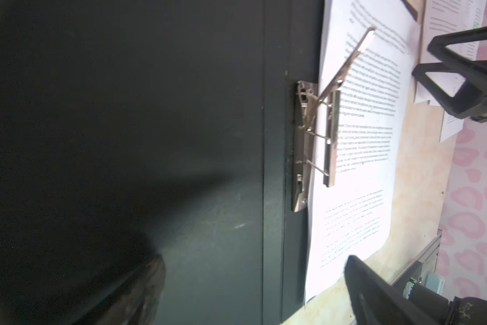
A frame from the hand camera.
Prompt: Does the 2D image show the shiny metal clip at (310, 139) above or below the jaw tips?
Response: above

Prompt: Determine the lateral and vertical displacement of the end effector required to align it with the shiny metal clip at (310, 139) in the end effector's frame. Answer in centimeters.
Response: right 4.7 centimeters / up 3.6 centimeters

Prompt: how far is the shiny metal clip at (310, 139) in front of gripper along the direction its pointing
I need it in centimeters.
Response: 7.6 centimeters

